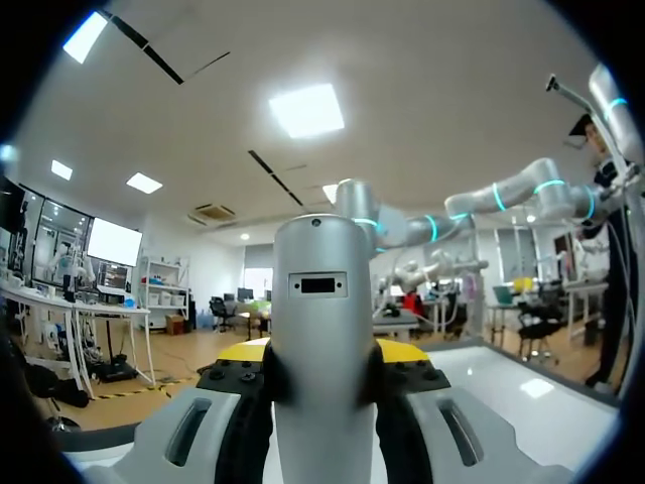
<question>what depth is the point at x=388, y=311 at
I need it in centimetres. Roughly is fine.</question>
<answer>200 cm</answer>
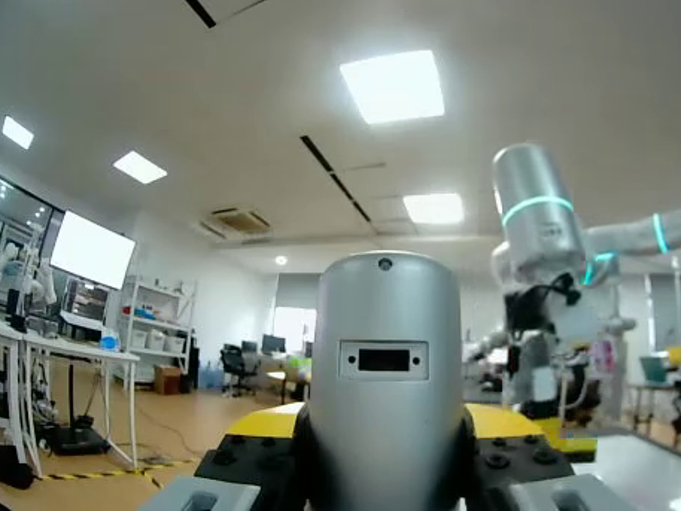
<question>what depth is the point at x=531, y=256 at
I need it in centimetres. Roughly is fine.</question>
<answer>30 cm</answer>
